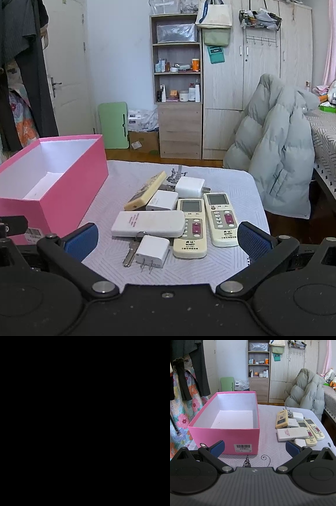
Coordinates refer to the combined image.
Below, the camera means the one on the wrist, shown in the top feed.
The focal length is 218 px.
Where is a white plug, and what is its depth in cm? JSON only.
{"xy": [152, 251], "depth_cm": 30.1}
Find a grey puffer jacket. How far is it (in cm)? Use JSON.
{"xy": [271, 148], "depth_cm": 81.0}
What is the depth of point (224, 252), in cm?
31.6
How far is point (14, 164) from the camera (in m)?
0.420
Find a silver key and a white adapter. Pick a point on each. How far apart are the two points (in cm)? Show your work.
Silver key: at (130, 252), depth ≈ 32.2 cm
White adapter: at (162, 200), depth ≈ 40.5 cm
Gap across the image ≈ 8.9 cm
Depth gap = 40.5 - 32.2 = 8.3 cm
Distance = √(gap across the image² + depth gap²) = √(8.9² + 8.3²) = 12.2 cm
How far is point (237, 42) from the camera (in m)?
1.629
